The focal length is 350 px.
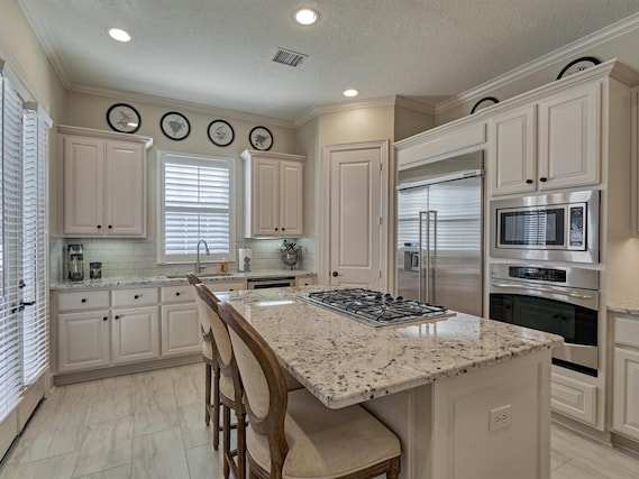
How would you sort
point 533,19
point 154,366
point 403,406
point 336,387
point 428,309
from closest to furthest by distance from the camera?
point 336,387 < point 403,406 < point 428,309 < point 533,19 < point 154,366

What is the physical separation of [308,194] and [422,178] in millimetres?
1532

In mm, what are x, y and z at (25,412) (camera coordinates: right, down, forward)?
(-2081, 1223, 2454)

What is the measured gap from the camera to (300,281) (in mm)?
4173

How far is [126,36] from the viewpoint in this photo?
9.08 ft

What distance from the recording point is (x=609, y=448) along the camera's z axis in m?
2.28

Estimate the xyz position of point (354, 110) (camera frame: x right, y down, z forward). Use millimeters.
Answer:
(412, -1531, 4170)

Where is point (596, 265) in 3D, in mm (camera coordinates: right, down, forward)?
(1790, 167, 2294)

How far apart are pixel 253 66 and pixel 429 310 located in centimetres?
273

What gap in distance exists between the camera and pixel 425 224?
352 centimetres

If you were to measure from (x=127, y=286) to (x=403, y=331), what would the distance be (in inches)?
115

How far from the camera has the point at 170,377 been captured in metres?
3.41

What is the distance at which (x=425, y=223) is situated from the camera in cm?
352

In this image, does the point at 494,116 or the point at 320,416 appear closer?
the point at 320,416

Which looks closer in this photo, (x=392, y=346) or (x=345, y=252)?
(x=392, y=346)

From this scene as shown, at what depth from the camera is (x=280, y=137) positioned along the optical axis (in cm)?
481

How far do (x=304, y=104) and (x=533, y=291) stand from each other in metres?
3.12

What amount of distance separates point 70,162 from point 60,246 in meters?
0.83

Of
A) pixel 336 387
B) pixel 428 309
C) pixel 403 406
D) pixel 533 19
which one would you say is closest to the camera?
pixel 336 387

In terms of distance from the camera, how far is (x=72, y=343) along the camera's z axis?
3149 mm

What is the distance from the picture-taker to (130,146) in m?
3.64

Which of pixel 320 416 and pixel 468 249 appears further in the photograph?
pixel 468 249

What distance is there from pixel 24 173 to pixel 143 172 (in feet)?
4.44
